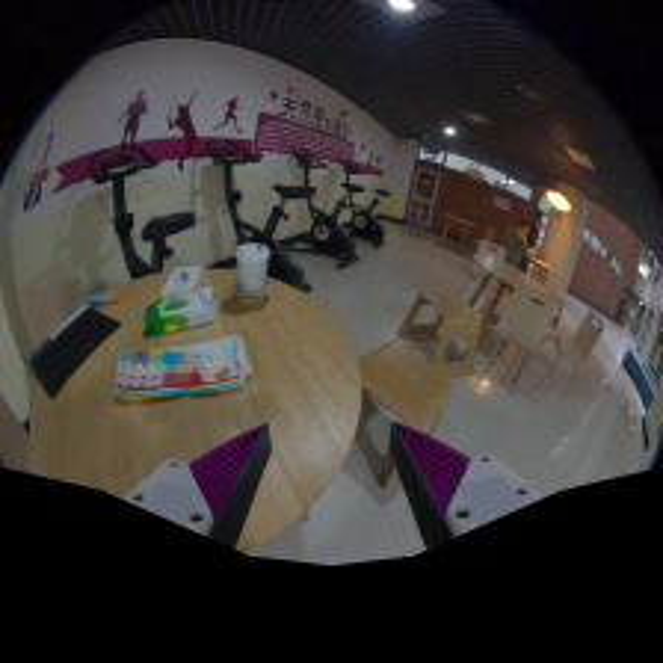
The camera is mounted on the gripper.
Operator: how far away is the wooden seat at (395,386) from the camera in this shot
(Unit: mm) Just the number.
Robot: 1027
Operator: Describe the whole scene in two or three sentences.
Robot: A round table with several small items on it stands in the foreground of an indoor room, with a gripper's two jaws reaching in from below. Along the wall to the left is a row of exercise bikes beneath painted sports figures and writing. Further back on the right are more tables and chairs, a pillar and a person.
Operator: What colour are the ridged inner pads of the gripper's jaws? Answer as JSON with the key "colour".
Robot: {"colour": "purple"}
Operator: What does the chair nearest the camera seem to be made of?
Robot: Light-coloured wood
